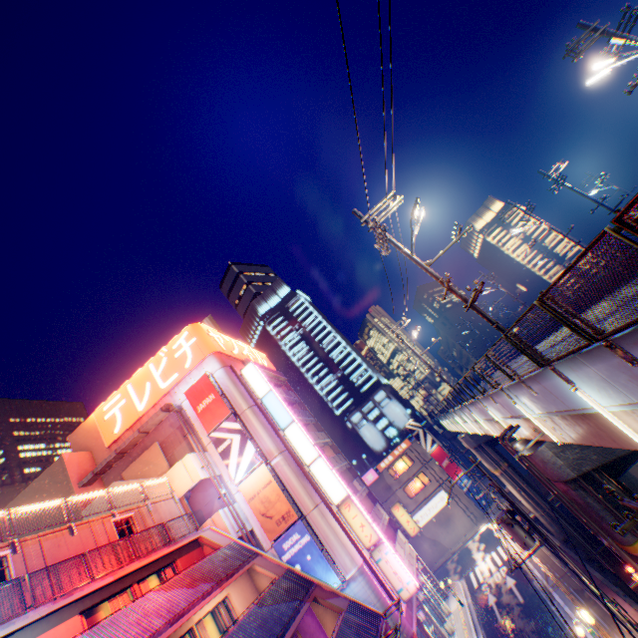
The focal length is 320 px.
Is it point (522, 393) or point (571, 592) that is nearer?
point (522, 393)

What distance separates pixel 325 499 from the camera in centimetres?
2339

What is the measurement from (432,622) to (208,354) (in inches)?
1076

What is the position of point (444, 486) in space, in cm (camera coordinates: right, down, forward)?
(1659, 2228, 4231)

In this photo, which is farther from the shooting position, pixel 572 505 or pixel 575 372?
pixel 572 505

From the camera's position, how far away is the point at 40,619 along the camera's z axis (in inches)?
465

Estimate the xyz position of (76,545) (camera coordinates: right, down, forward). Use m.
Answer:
(-11.03, 10.30, 14.49)

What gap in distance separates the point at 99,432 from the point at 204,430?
36.9 feet

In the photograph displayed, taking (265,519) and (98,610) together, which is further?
(265,519)

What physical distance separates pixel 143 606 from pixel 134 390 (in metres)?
20.5

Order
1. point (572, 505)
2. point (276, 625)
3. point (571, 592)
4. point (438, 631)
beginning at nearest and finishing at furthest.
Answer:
point (572, 505), point (276, 625), point (571, 592), point (438, 631)

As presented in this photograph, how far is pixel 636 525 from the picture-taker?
11.8 meters

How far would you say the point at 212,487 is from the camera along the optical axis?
2506 cm

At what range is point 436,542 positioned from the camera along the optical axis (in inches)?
1602

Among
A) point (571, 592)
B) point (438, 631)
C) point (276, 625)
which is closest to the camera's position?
point (276, 625)

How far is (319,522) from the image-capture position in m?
22.2

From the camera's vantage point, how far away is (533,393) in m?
9.86

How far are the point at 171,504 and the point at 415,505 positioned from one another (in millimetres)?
33872

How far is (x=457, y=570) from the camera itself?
112 feet

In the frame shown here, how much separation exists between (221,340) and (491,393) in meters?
25.3

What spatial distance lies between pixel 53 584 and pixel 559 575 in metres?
29.4

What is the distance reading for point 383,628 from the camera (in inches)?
615

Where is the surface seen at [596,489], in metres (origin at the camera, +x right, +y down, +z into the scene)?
(10.83, 6.67, 12.45)
